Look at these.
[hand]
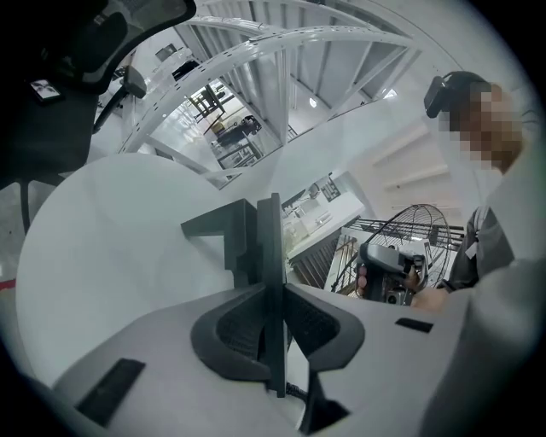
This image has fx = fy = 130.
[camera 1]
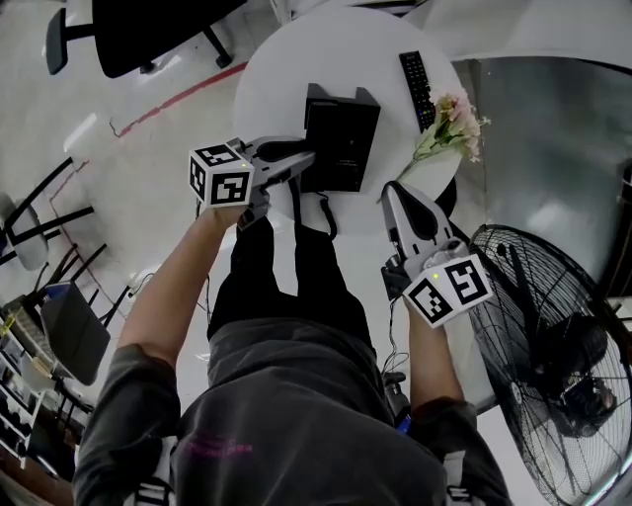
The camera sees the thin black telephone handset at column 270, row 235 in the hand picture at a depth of 10.8 cm.
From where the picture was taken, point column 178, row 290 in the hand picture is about 10.0 cm away.
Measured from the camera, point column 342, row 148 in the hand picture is 57.1 cm away.
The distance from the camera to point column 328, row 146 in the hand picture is 57.4 cm.
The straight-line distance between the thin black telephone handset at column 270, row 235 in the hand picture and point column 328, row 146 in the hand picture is 66.5 cm.
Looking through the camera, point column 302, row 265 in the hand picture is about 278.4 cm away.
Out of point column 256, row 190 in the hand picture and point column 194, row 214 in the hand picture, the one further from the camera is point column 256, row 190 in the hand picture.
